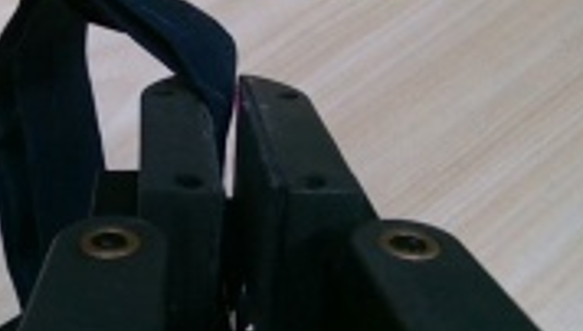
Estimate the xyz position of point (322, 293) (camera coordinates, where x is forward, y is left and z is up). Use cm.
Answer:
(8.8, -0.3, -1.5)

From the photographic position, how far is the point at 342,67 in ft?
0.885

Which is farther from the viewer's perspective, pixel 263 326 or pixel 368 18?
pixel 368 18

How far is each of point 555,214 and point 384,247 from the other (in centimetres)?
21.0

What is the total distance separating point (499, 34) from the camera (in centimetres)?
29.9

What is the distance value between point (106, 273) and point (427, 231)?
0.036 meters

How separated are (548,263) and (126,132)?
0.152m

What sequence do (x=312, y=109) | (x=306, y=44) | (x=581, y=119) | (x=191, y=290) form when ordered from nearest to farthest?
(x=191, y=290)
(x=312, y=109)
(x=306, y=44)
(x=581, y=119)

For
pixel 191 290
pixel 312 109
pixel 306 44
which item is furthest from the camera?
pixel 306 44

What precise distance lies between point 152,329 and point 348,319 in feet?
0.086

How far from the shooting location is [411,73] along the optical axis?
0.278 m

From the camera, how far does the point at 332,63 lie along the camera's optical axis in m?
0.269

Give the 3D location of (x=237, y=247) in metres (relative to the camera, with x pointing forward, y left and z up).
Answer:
(0.101, 0.008, -0.011)

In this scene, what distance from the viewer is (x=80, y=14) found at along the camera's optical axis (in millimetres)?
118

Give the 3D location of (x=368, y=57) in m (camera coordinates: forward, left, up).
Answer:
(0.275, -0.028, 0.041)

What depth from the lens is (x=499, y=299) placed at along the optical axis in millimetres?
73

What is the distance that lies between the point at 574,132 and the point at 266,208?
231 mm

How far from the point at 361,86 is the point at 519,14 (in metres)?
0.082

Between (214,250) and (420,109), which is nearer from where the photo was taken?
(214,250)

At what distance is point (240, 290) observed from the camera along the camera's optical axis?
0.318 feet

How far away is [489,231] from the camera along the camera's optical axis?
0.262 m

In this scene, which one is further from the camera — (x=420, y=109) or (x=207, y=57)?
(x=420, y=109)

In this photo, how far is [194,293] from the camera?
0.088m
